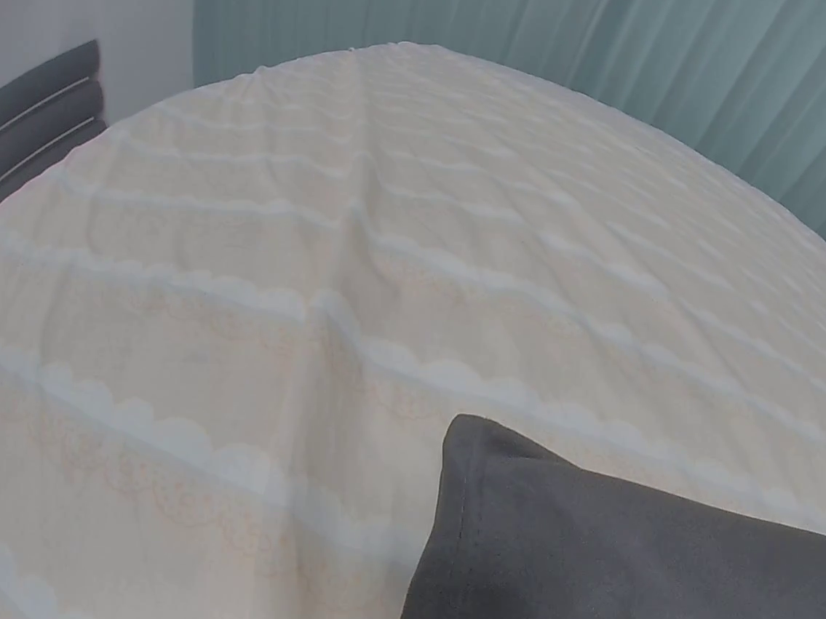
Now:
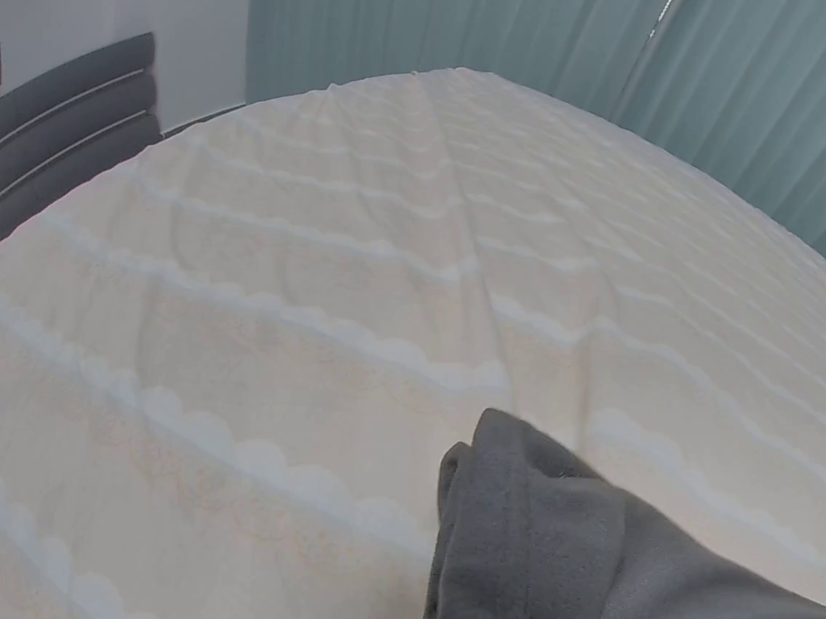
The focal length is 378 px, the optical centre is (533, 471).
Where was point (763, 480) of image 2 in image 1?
[707, 415]
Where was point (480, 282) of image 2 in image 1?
[376, 226]
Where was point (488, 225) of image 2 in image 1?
[398, 176]
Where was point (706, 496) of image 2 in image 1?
[631, 430]
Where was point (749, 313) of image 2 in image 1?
[699, 254]
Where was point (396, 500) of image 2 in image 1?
[254, 445]
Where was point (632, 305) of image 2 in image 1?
[554, 241]
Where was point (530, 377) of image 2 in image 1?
[419, 312]
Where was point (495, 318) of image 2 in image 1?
[387, 259]
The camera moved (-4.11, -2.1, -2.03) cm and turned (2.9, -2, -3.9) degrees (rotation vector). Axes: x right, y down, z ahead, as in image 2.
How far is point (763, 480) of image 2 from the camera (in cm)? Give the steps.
Same point in image 1: (707, 415)
Lens distortion: too large to triangulate
Depth by eye ≈ 22.6 cm
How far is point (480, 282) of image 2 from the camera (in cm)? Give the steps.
Same point in image 1: (376, 226)
Lens distortion: too large to triangulate
Depth by eye ≈ 20.9 cm
